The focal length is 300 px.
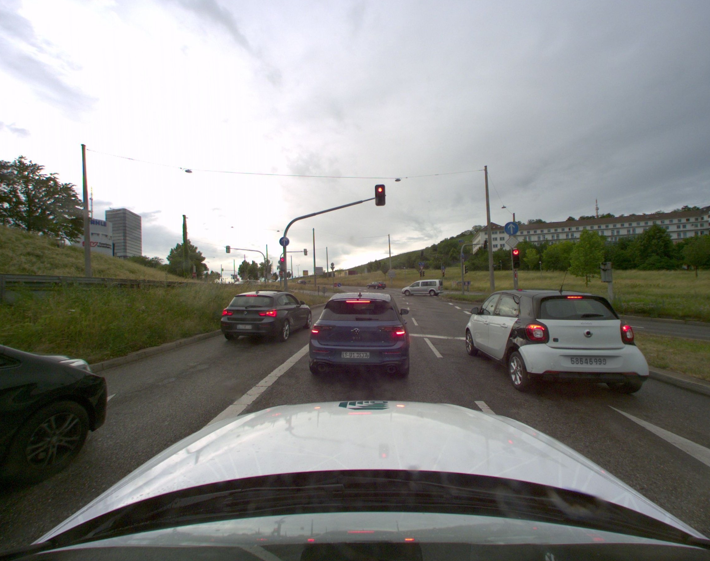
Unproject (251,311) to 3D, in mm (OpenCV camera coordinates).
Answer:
(-2775, 835, 8113)

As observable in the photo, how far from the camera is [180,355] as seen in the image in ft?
22.5

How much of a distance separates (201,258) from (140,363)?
75398 mm

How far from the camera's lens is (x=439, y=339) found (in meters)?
8.80

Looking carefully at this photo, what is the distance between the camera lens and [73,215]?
38.0m

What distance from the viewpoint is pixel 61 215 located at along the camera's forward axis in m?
32.2

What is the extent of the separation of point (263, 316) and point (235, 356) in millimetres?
1364

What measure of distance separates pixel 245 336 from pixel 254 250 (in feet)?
119

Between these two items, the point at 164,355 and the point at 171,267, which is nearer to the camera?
the point at 164,355

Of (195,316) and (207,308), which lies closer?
(195,316)

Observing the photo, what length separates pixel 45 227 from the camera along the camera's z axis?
38.5m

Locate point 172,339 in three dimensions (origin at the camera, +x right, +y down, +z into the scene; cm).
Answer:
(-476, 151, 788)

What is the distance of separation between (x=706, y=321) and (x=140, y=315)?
21.7m

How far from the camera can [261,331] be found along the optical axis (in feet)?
26.1

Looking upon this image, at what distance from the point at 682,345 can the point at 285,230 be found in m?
17.2

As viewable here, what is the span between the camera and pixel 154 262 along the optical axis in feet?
217

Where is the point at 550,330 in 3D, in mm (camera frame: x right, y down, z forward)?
(2793, 711, 4239)

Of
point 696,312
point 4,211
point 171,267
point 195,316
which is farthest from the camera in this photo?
point 171,267

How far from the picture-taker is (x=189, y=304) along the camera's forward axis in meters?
10.0

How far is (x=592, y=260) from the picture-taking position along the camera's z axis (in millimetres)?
37201

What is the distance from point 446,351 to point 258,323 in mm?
4852

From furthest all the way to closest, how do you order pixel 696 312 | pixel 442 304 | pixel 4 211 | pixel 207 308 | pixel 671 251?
pixel 671 251 → pixel 4 211 → pixel 442 304 → pixel 696 312 → pixel 207 308
